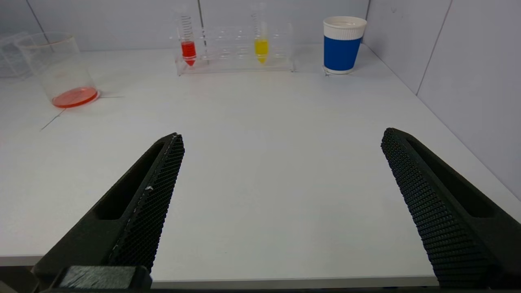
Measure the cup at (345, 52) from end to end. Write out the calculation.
True size ≈ 11.1 cm
Opposite edges: (345, 16), (345, 73)
Size in the image = 73 - 16 = 57 px
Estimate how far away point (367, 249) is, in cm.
22.8
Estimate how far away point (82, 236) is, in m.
0.071
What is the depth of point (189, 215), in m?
0.264
